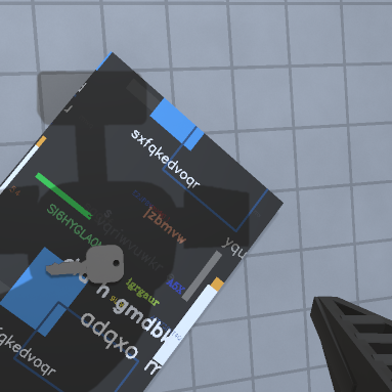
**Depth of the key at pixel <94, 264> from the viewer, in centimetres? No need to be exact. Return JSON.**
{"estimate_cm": 30}

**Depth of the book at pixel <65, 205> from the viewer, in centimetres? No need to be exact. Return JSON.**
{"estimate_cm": 30}

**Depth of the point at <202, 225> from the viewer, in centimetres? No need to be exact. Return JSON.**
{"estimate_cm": 32}

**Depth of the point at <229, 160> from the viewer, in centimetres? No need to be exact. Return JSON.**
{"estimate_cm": 33}

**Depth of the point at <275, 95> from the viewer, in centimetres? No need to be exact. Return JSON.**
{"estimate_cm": 35}

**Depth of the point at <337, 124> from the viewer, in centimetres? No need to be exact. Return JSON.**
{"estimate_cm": 36}

